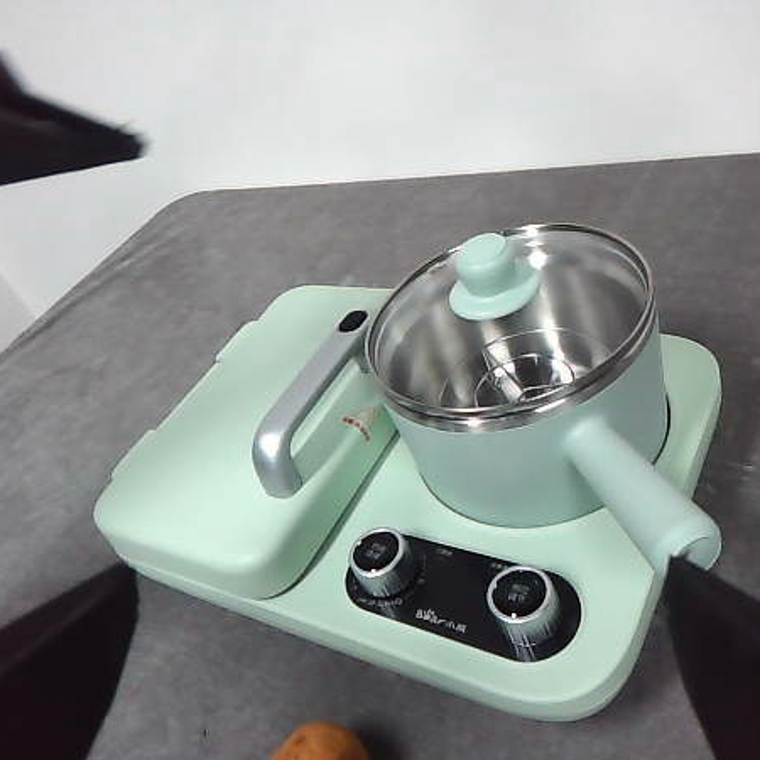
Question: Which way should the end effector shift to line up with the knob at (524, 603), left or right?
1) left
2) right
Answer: 2)

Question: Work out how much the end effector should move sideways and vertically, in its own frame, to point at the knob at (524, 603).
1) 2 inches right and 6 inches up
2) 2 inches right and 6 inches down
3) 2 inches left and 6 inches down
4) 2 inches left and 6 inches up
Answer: 2)

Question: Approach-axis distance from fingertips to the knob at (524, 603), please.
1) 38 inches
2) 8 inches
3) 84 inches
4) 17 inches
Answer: 2)

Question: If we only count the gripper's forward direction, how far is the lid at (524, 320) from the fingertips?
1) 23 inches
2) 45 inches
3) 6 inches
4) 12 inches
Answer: 4)

